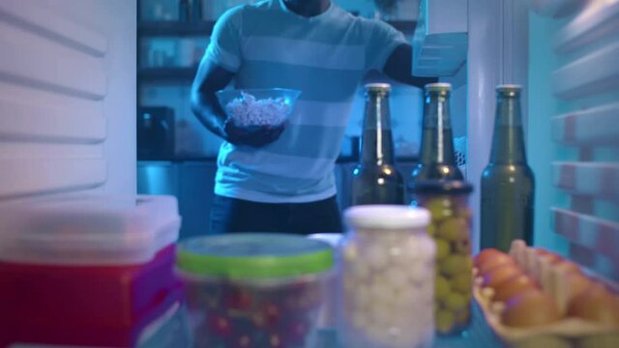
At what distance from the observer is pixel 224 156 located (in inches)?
60.0

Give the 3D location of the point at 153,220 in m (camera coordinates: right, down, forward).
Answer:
(-0.17, 0.05, 0.65)

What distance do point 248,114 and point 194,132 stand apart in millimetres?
2069

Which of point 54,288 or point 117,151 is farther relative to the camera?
point 117,151

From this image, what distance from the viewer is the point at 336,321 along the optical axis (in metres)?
0.61

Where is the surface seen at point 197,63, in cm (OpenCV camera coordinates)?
(-59, -59, 327)

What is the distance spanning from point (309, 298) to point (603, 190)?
393 millimetres

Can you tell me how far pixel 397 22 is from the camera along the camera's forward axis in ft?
10.2

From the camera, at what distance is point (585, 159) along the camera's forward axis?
817 millimetres

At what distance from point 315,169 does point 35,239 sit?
949mm

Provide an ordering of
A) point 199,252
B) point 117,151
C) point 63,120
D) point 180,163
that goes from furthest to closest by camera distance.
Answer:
1. point 180,163
2. point 117,151
3. point 63,120
4. point 199,252

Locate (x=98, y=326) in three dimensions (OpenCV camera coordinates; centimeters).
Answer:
(-20, 14, 58)

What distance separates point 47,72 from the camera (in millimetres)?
811

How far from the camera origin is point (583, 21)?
0.76m

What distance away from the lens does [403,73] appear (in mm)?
1453

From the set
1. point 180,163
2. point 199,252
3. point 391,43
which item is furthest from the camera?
point 180,163

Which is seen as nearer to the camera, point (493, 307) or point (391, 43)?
point (493, 307)

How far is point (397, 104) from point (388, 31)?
5.90 ft

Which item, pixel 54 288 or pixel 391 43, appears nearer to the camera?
pixel 54 288

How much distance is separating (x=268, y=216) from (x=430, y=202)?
2.98ft

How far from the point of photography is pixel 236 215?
1489 millimetres

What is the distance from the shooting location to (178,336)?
653 mm

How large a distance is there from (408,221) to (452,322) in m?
0.16
